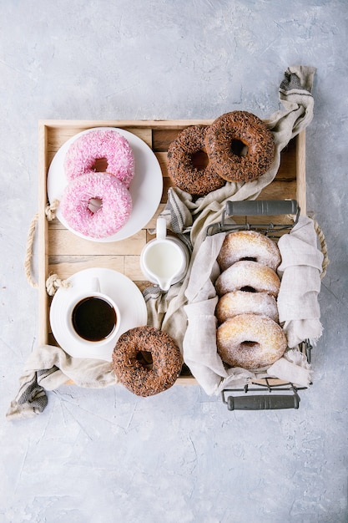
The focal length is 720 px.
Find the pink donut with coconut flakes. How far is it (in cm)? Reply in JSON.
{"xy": [96, 205], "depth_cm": 95.3}
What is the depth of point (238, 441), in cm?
109.7
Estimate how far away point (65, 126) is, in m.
0.97
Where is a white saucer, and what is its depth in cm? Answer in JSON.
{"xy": [137, 189], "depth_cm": 96.8}
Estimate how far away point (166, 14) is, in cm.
109.2
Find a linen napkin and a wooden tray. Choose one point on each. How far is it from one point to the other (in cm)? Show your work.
Linen napkin: pixel (300, 283), depth ≈ 90.5 cm
Wooden tray: pixel (128, 251), depth ≈ 98.0 cm
Gap in the image plane ≈ 22.4 cm
Depth gap = 98.0 - 90.5 = 7.5 cm
Distance = √(gap in the image plane² + depth gap²) = √(22.4² + 7.5²) = 23.6 cm
